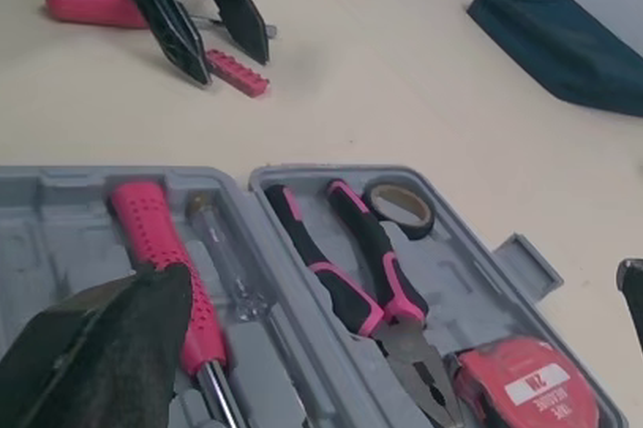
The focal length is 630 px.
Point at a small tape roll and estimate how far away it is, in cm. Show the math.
Location: (398, 204)
Edges: (369, 185), (432, 227)
Span in pixels = sqrt((432 - 369)**2 + (227 - 185)**2) = 76 px
Actual span ~ 4.5 cm
Depth = focal length * actual span / span in pixels = 630 * 4.5 / 76 = 37.3 cm
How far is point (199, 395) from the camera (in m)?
0.230
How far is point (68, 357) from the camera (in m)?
0.064
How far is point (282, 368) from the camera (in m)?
0.248
